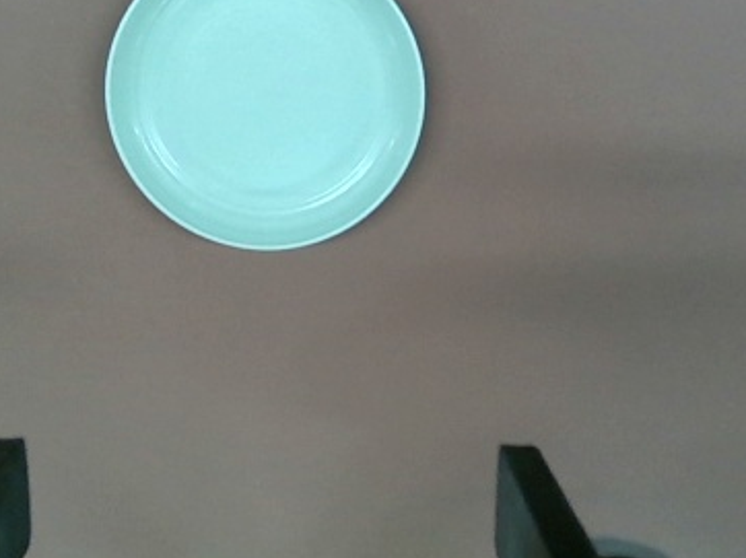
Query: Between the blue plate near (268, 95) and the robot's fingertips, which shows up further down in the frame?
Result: The robot's fingertips.
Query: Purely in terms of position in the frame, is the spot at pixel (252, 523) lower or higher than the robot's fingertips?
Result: Lower.
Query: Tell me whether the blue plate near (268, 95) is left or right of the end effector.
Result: Left.
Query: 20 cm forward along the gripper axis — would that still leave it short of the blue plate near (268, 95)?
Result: Yes.
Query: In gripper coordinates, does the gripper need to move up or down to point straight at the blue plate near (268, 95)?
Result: Up.
